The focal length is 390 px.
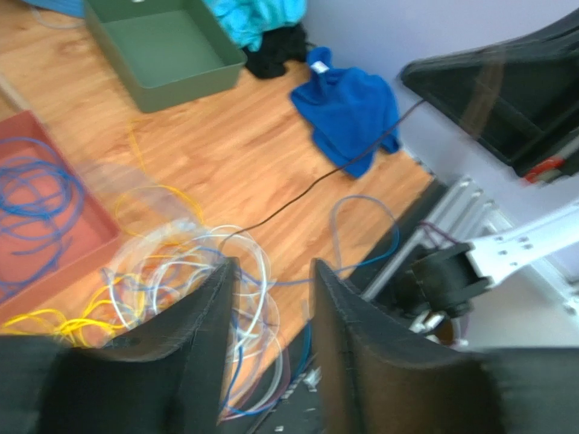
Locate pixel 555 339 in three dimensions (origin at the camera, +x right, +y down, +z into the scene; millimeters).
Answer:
(452, 209, 674)

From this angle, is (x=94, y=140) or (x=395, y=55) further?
(x=395, y=55)

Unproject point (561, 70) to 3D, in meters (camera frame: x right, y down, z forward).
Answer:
(0.137, -0.074, 0.201)

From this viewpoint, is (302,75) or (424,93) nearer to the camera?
(424,93)

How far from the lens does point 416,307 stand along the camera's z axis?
1.835 ft

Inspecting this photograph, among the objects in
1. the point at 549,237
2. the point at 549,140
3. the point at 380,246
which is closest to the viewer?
the point at 549,140

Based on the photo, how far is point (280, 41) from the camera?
726 millimetres

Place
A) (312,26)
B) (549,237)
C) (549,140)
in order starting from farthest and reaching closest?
(312,26)
(549,237)
(549,140)

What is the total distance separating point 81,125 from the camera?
548mm

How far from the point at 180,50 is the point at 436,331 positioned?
62.1cm

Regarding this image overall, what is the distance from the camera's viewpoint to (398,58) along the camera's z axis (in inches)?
27.62

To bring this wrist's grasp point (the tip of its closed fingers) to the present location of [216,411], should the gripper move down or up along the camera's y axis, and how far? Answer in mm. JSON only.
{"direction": "down", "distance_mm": 34}

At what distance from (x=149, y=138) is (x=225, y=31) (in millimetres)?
253

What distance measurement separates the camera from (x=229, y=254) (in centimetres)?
54.1

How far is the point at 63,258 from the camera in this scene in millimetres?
463

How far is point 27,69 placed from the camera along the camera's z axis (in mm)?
554

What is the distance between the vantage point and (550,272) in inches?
29.02

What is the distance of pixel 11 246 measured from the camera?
1.473ft

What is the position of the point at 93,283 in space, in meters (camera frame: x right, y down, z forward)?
(-0.238, 0.080, 0.465)

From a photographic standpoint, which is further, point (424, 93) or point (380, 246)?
point (380, 246)

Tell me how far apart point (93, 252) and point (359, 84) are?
1.665 feet

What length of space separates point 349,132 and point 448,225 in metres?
0.244

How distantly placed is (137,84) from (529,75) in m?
0.491

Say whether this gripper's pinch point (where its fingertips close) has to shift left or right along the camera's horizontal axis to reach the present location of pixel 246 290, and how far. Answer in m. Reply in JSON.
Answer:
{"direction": "left", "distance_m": 0.052}

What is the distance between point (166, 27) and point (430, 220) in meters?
0.576

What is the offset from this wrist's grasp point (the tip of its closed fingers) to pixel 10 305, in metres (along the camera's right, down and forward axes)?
(-0.277, 0.069, 0.234)

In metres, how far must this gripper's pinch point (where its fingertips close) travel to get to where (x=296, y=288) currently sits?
0.415
